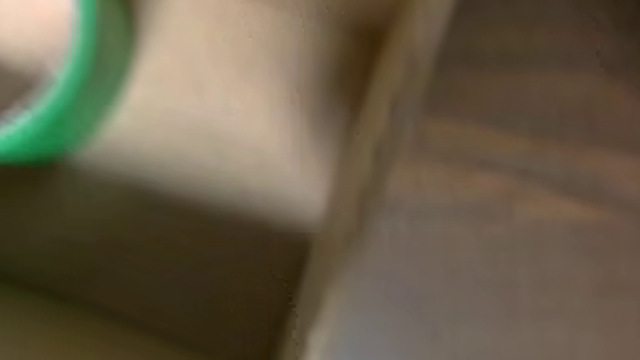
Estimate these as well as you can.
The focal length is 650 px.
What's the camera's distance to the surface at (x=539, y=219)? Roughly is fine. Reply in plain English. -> Maybe 236 mm.
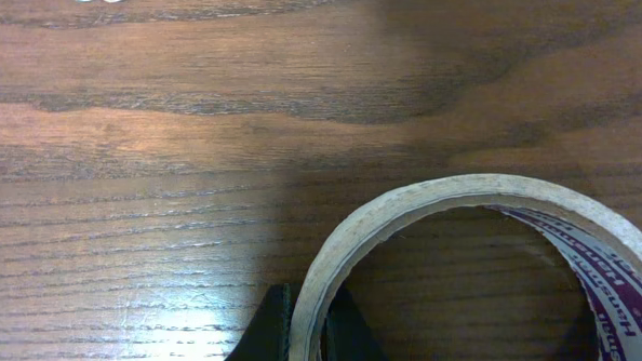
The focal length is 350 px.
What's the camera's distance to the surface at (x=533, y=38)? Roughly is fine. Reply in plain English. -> Maybe 102 mm.
